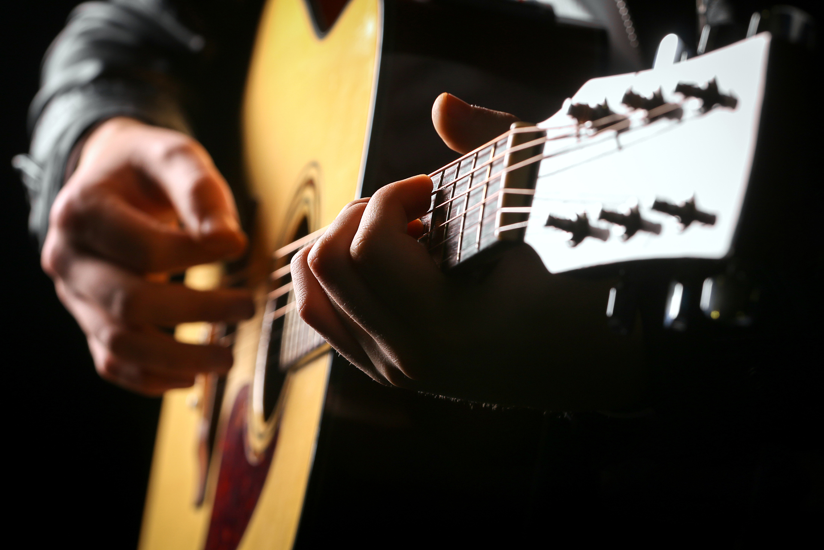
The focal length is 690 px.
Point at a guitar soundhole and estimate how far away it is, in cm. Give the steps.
Position in the image: (276, 338)
Endpoints: (265, 419), (304, 218)
Apparent size = √((304 - 265)² + (419 - 218)²) = 205 px
True size ≈ 10.0 cm
Distance = focal length × true size / apparent size = 690 × 10.0 / 205 = 33.7 cm
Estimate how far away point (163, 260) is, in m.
0.366
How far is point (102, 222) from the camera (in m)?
0.376
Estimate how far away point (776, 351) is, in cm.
16.7
